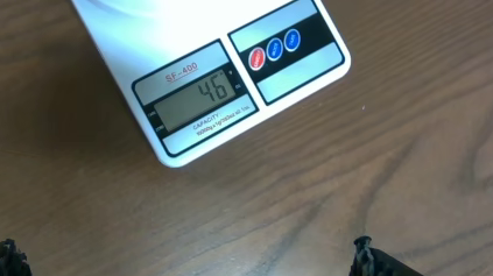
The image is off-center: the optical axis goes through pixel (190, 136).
Compute the position of the display relative to the camera in millimetres. Axis convention: x right, y down, z forward. [11, -27, 248]
